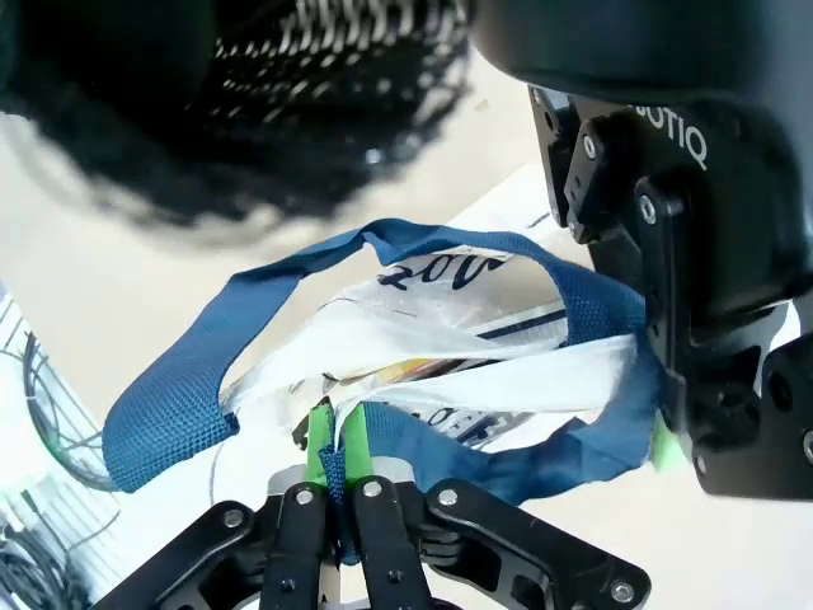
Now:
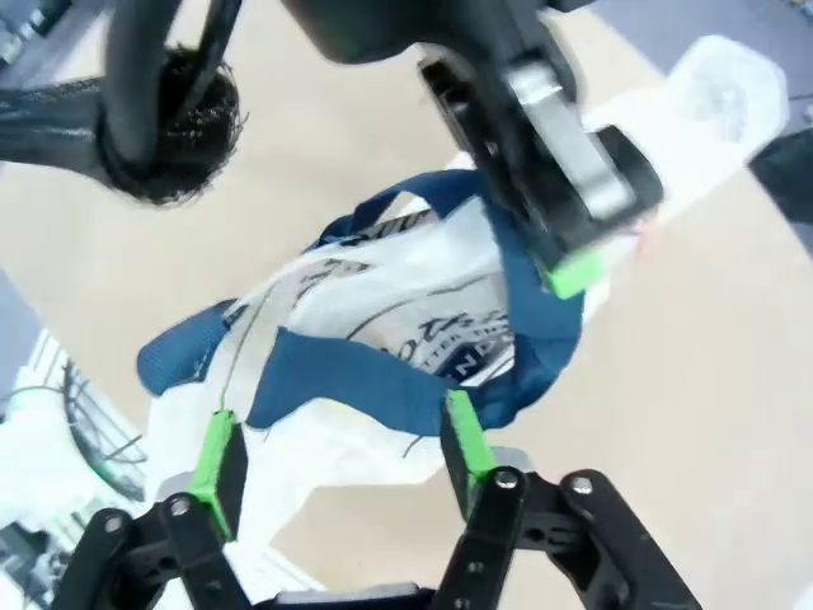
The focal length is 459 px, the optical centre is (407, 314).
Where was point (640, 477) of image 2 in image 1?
[637, 525]
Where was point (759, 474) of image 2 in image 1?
[746, 534]
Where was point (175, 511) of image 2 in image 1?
on the gripper
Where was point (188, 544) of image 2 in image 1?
on the gripper
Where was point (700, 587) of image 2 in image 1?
out of view
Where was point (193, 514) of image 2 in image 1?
on the gripper
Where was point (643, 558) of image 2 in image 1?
on the gripper
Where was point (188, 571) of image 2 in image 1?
on the gripper
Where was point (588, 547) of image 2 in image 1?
on the gripper
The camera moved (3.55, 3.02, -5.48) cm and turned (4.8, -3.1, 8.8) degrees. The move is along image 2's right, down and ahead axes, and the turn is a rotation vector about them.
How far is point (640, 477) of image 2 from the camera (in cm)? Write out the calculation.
In image 1: (637, 525)
Lens distortion: too large to triangulate
Depth by eye ≈ 38.0 cm
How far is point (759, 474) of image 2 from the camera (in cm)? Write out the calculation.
In image 1: (746, 534)
Lens distortion: too large to triangulate
Depth by eye ≈ 36.3 cm
